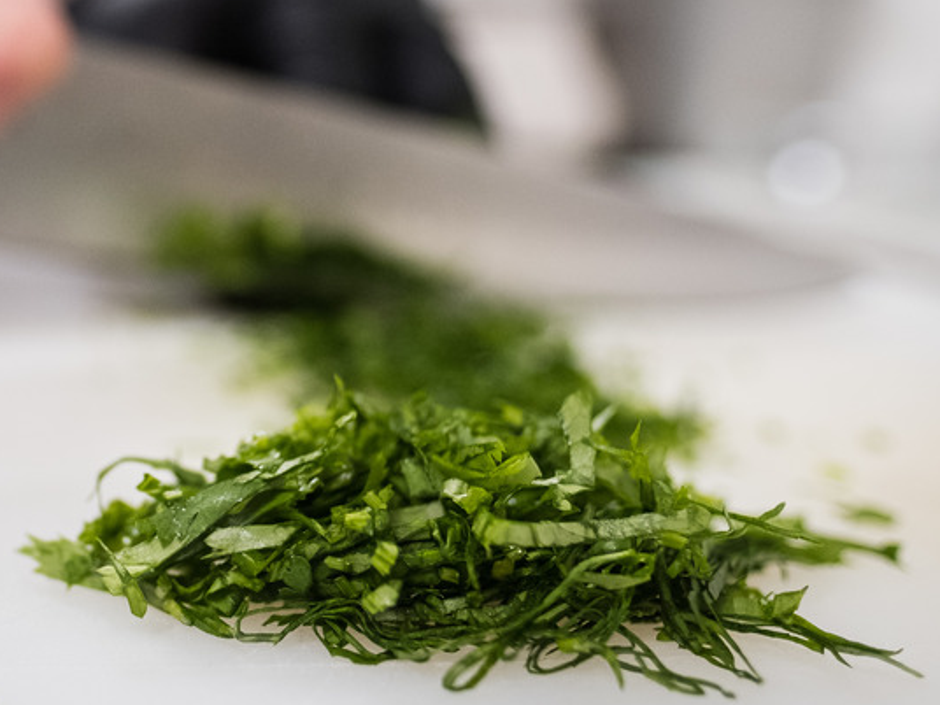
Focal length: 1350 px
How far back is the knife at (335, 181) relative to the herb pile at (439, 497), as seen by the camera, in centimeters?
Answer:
17.3 cm
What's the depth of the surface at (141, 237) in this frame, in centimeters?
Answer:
33.8 cm
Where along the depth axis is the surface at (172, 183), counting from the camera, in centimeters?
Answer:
33.6 cm
